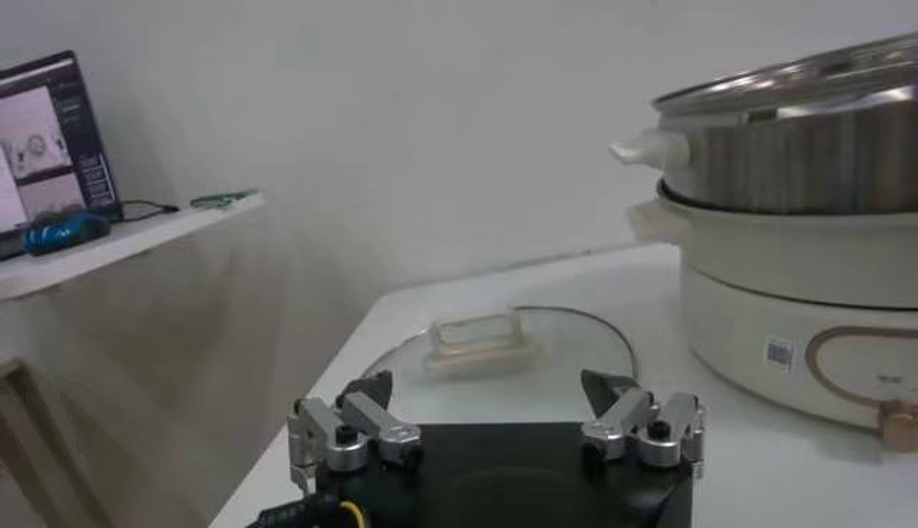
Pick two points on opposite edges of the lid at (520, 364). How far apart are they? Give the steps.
Real size ≈ 28.3 cm
Opposite edges: (372, 367), (634, 363)
Size in the image = sqrt((634 - 372)^2 + (367 - 363)^2) = 262 px
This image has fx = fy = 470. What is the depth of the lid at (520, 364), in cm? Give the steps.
Depth = focal length * real size / size in the image = 470 * 28.3 / 262 = 50.8 cm
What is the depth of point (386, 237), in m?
0.77
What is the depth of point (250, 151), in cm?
76.0
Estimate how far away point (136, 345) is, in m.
0.92
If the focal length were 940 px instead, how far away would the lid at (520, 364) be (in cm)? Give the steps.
Depth = focal length * real size / size in the image = 940 * 28.3 / 262 = 101.5 cm
